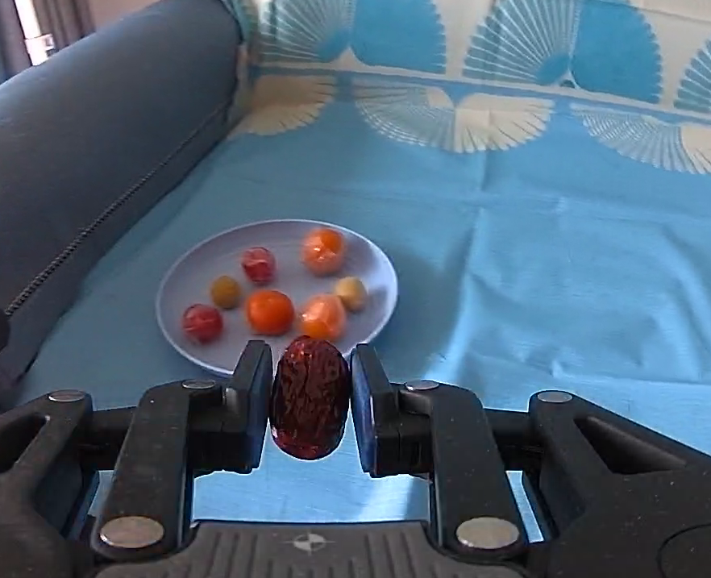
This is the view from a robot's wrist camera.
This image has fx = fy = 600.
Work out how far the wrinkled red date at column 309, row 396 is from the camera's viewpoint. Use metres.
0.124 m
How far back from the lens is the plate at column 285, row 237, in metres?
0.562 m
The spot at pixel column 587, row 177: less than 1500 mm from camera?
yes
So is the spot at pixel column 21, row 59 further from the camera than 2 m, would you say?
no
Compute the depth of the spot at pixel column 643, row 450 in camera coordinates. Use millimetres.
79 mm
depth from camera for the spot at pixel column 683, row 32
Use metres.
0.666 m
